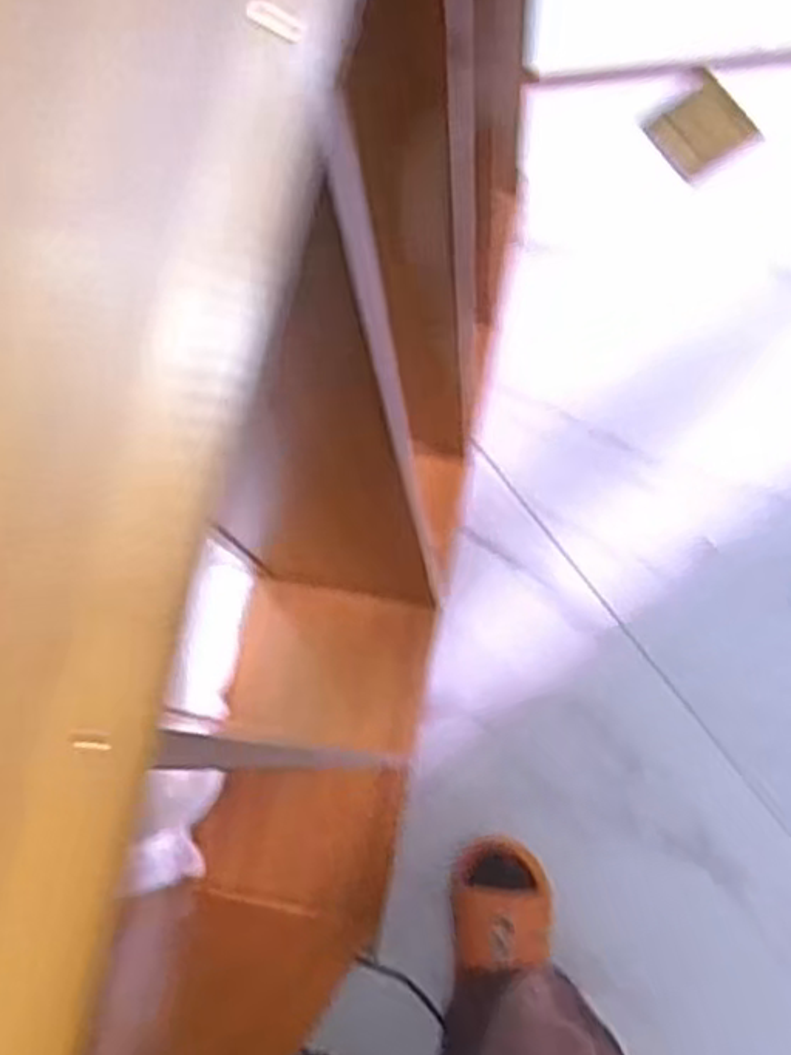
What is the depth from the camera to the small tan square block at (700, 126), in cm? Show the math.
Edges: (664, 160), (735, 99)
Physical span across the view ≈ 11.8 cm
Span in pixels = √((735 - 664)² + (160 - 99)²) = 94 px
Focal length ≈ 1020 px
Distance from the camera = focal length × physical span / span in pixels = 1020 × 11.8 / 94 = 128.0 cm
